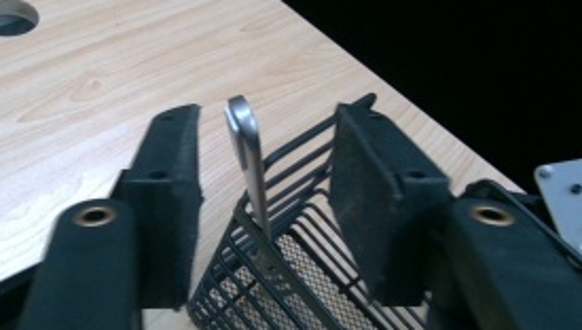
the point at (259, 62) distance from lens ... 40.8 cm
the point at (49, 144) distance from viewpoint ... 28.4 cm
d(the point at (576, 176), the point at (259, 62)) ... 25.9 cm
